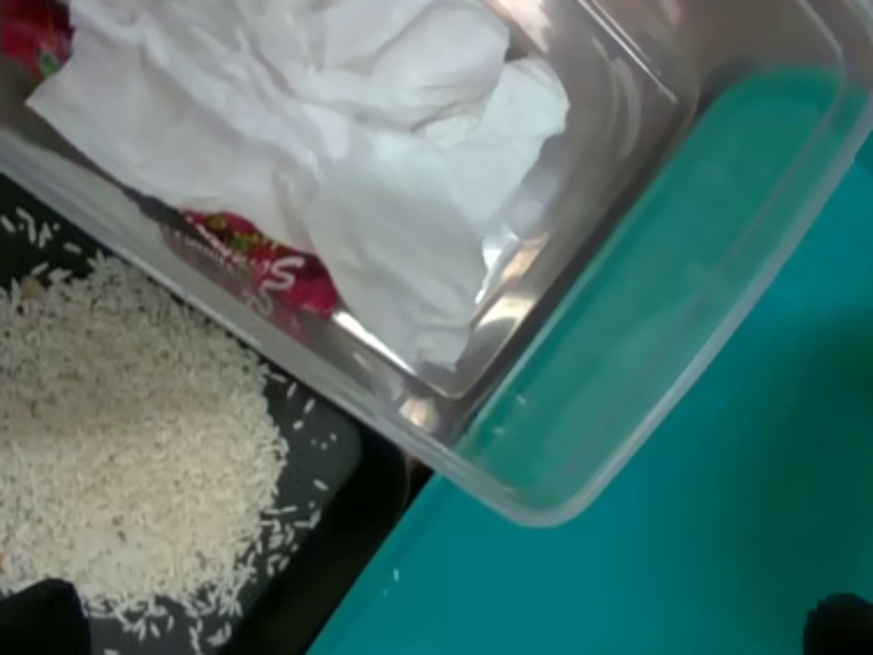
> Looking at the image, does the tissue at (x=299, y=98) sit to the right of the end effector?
No.
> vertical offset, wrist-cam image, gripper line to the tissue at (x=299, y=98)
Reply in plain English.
The tissue at (x=299, y=98) is 4.2 centimeters up.
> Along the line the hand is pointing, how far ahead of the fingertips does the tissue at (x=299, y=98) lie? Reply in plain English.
It's 16.8 centimeters.
